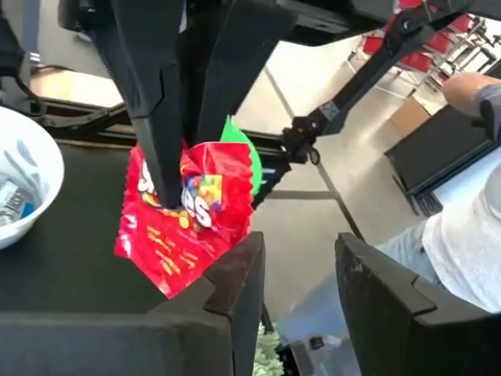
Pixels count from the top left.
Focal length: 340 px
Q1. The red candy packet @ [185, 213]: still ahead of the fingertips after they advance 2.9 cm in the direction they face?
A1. no

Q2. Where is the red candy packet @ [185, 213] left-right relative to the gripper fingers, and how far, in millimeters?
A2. left 43 mm

